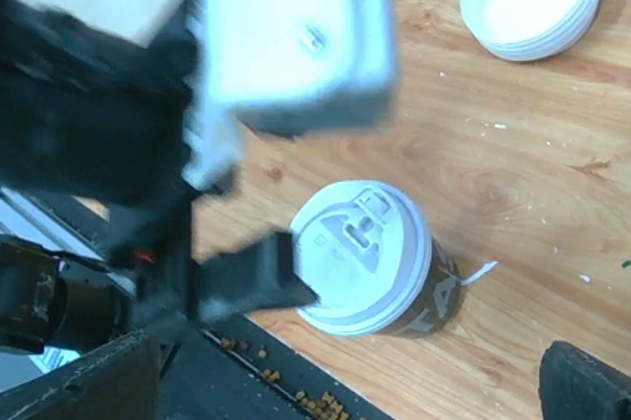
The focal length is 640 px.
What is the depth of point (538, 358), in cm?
38.7
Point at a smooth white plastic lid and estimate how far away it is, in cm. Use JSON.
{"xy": [359, 225], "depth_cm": 35.0}
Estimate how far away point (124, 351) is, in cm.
13.0
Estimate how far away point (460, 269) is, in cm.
42.9
